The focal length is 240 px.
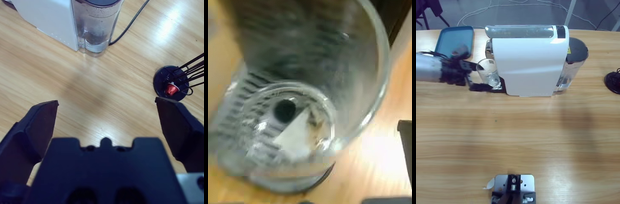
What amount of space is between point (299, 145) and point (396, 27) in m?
0.082

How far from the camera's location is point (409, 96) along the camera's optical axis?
0.195m

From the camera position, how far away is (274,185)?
141 mm

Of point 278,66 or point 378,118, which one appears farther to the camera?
point 378,118

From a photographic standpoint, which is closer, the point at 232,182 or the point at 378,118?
the point at 232,182

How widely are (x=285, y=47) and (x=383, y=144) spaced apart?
0.098 metres

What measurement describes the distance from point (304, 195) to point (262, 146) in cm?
4.7

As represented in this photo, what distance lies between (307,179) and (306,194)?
0.088 feet

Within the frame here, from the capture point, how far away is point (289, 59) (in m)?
0.152

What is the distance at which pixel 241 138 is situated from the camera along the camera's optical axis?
0.497 ft

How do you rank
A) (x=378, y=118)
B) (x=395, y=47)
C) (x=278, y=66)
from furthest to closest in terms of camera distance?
(x=378, y=118) > (x=278, y=66) > (x=395, y=47)

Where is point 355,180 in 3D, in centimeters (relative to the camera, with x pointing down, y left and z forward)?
(5.5, -3.3, 16.7)

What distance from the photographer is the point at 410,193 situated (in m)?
0.164

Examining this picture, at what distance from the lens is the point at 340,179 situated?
16.7cm

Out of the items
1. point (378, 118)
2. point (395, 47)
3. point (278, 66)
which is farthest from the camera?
point (378, 118)

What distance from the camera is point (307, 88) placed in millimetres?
163

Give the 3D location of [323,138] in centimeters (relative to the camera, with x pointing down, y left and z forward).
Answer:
(2.2, -0.8, 15.2)

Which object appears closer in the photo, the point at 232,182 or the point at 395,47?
the point at 395,47

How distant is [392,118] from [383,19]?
0.328 ft

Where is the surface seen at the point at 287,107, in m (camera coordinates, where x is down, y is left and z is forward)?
(0.004, 0.015, 0.162)

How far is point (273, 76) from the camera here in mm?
169

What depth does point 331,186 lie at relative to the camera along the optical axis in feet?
0.541

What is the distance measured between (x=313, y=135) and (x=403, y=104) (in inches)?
3.22
